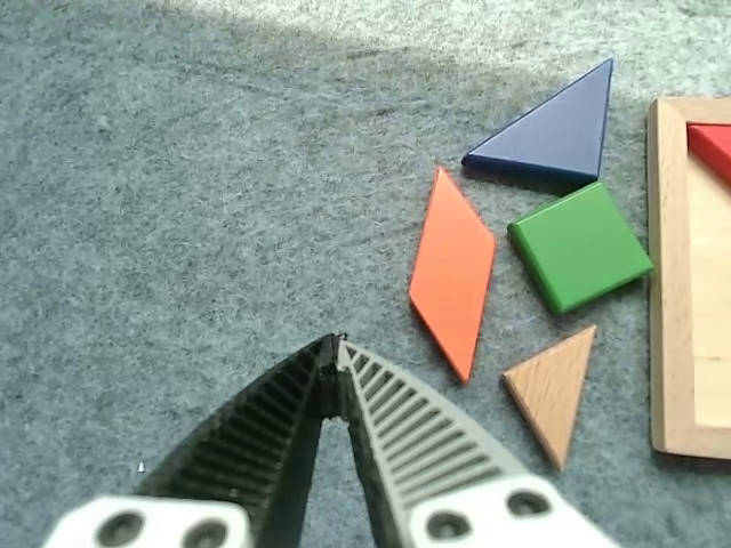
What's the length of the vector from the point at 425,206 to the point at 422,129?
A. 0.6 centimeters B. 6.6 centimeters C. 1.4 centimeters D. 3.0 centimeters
D
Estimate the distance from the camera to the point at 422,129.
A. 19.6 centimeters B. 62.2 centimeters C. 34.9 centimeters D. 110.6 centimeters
A
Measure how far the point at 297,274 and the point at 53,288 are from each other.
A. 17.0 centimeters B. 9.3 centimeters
B
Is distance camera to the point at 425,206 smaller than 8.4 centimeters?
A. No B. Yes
A
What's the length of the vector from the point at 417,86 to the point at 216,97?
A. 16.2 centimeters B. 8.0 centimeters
B
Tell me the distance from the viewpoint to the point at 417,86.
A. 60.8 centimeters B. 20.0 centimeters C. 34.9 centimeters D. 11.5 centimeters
B
